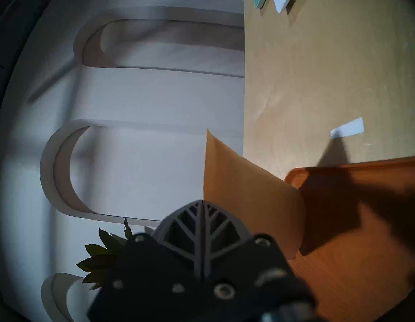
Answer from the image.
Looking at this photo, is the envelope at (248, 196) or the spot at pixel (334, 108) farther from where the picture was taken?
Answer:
the spot at pixel (334, 108)
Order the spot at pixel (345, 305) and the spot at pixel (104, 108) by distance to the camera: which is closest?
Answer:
the spot at pixel (345, 305)
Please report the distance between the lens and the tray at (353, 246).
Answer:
~5.4 in
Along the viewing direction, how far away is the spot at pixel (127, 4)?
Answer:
~60.7 in
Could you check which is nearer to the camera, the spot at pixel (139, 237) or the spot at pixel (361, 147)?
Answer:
the spot at pixel (139, 237)
